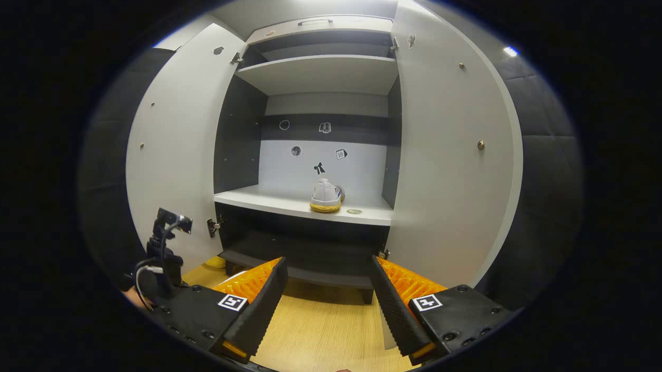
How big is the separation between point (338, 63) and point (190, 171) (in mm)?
502

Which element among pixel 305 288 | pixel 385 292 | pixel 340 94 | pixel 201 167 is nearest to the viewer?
pixel 385 292

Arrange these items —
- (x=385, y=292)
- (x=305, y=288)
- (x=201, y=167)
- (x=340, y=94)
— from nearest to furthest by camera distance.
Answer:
(x=385, y=292) < (x=201, y=167) < (x=305, y=288) < (x=340, y=94)

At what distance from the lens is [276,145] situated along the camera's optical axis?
0.624 meters

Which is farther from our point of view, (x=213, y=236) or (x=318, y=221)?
(x=318, y=221)

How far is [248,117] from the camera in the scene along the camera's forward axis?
0.508m

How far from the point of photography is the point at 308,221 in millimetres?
603

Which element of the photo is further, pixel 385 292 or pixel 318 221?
pixel 318 221

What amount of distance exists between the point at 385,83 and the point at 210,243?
0.772 metres

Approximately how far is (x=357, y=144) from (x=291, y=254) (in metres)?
0.473

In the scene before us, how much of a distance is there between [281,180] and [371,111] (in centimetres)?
46.2

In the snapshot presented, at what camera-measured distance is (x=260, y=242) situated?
19.76 inches

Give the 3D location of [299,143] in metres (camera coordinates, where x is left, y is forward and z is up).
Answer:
(0.117, 0.612, 0.182)

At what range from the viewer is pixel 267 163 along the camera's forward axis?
640 mm

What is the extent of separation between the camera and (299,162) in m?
0.623

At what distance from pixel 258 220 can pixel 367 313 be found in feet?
1.800

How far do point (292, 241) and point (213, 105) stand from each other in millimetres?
546

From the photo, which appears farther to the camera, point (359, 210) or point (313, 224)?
point (313, 224)

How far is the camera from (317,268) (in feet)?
1.301

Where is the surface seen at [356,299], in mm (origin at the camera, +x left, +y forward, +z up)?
(-77, 387, -379)

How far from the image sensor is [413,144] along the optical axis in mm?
256

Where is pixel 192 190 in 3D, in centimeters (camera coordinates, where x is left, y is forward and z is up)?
(33.8, 30.9, -1.0)

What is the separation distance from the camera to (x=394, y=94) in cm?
43.8
